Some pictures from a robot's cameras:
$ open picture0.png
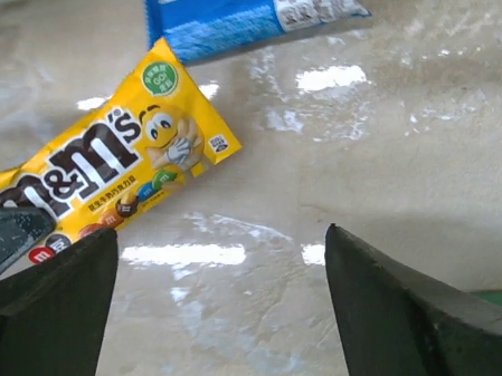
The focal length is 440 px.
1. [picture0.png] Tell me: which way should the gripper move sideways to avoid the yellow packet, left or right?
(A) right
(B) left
(A) right
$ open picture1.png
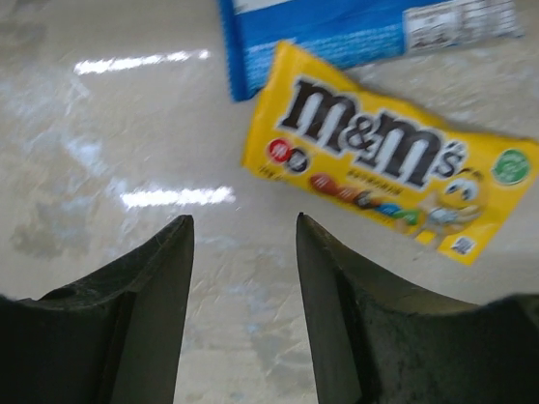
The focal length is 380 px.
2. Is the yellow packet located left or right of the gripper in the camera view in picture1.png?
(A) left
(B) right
(B) right
